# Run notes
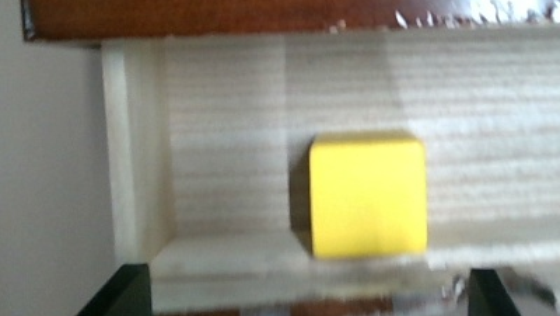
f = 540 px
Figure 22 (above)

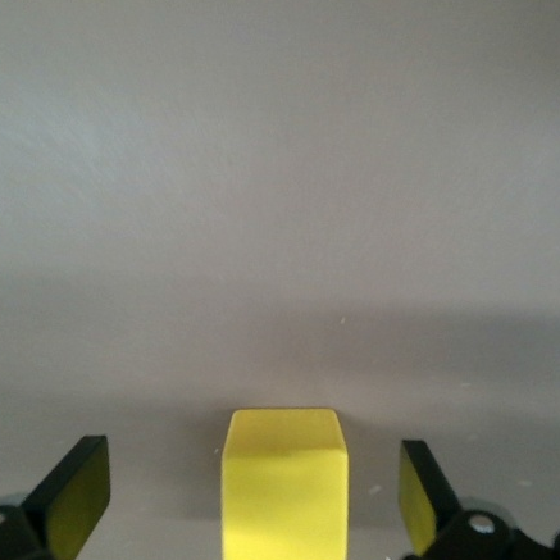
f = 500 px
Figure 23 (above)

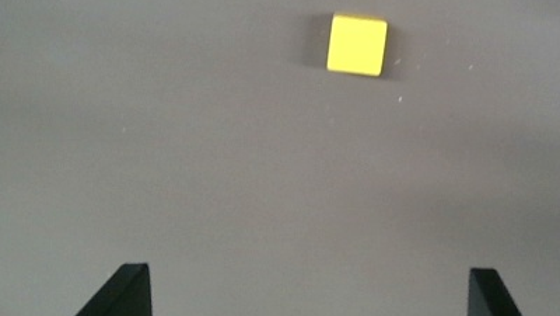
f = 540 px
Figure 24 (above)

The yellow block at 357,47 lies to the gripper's right.
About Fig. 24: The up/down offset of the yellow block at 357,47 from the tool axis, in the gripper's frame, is 5.4 centimetres up.
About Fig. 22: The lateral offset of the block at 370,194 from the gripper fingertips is 2.0 centimetres to the right.
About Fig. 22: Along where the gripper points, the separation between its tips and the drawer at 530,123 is 11.8 centimetres.
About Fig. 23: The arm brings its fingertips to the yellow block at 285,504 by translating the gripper 0.8 centimetres to the right, 3.7 centimetres down and 2.9 centimetres forward.
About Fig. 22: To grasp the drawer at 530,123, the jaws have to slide right.
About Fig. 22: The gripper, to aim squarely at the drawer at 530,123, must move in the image up.
